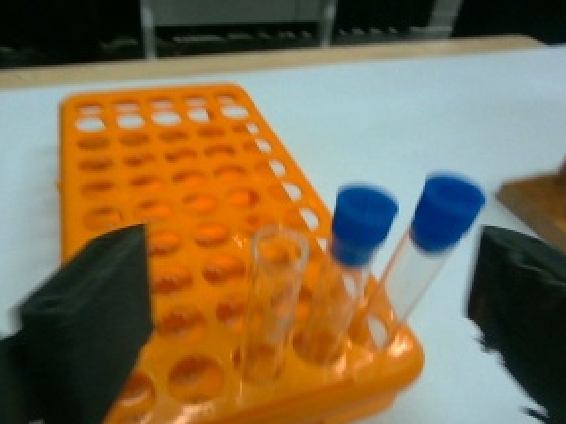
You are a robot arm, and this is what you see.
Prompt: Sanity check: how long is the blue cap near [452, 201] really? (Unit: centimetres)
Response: 2 centimetres.

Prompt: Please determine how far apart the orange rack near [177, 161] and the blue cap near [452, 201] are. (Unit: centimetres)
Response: 16 centimetres.

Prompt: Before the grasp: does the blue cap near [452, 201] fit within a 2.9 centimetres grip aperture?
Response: Yes.

